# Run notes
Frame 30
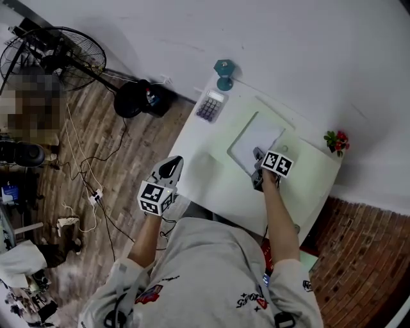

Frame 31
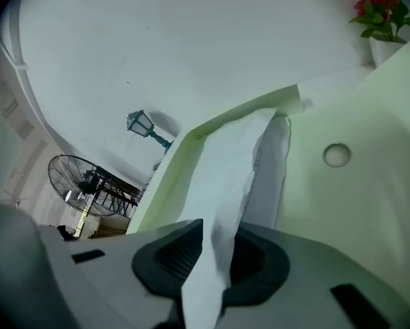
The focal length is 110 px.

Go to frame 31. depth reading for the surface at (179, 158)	0.198m
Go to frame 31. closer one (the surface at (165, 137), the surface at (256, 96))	the surface at (256, 96)
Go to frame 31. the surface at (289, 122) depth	0.128m
